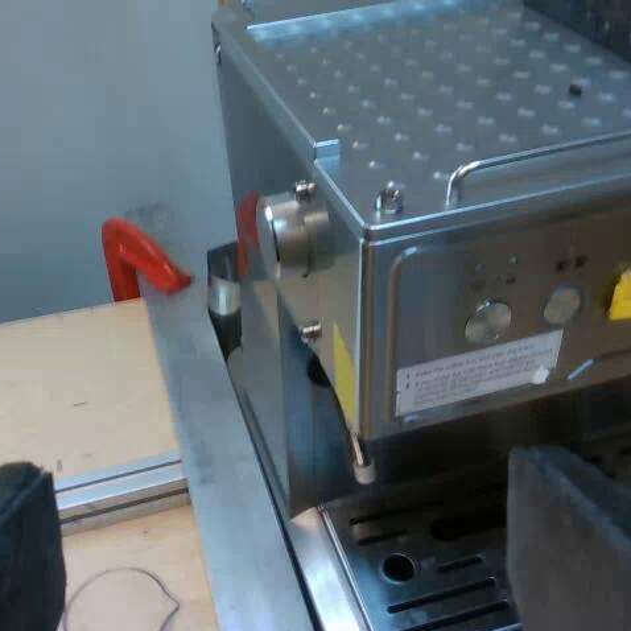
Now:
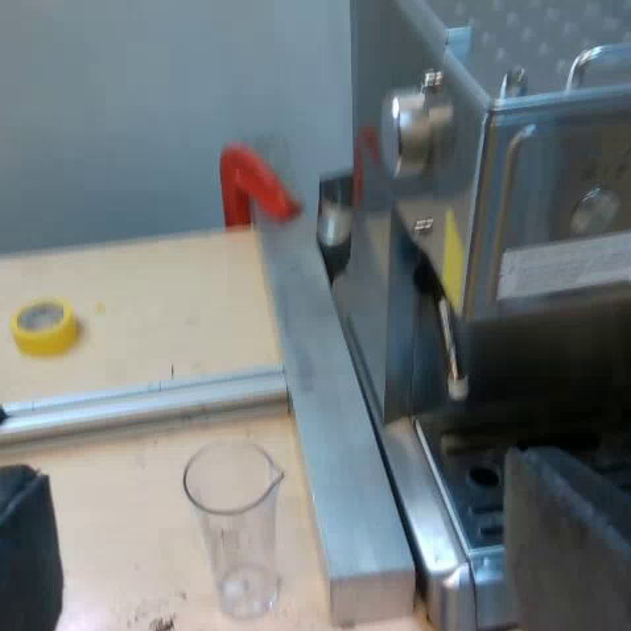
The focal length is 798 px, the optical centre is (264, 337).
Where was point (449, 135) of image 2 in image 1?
[328, 241]
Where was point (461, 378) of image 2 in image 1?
[367, 464]
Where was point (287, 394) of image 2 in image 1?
[184, 484]
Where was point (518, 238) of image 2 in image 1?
[410, 354]
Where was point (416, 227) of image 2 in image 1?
[304, 330]
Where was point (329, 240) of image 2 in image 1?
[221, 309]
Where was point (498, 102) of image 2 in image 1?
[373, 228]
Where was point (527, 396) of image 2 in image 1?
[434, 472]
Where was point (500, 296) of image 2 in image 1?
[399, 412]
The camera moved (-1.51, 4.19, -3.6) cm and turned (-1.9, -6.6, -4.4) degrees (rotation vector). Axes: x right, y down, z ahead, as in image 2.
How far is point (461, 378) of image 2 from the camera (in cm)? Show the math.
Same point in image 1: (367, 464)
Lens distortion: small
Corrected for the turn = (367, 464) rotated by (1.9, 6.6, 4.4) degrees = (452, 451)
Disparity in y = 451 − 378 = 73 px
Pixels from centre = 451 − 337 = 114 px
Depth = (focal length × move down − pixels from centre × move ahead) ÷ disparity = (798 × 4.19 − 114 × (-3.6)) ÷ 73 = (3343.62 − (-410.4)) ÷ 73 = 3754.02 ÷ 73 = 51.4 cm
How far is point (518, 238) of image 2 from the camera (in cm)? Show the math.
Same point in image 1: (410, 354)
Lens distortion: small
Corrected for the turn = (410, 354) rotated by (1.9, 6.6, 4.4) degrees = (507, 343)
Disparity in y = 343 − 238 = 105 px
Pixels from centre = 343 − 337 = 6 px
Depth = (focal length × move down − pixels from centre × move ahead) ÷ disparity = (798 × 4.19 − 6 × (-3.6)) ÷ 105 = (3343.62 − (-21.6)) ÷ 105 = 3365.22 ÷ 105 = 32.0 cm
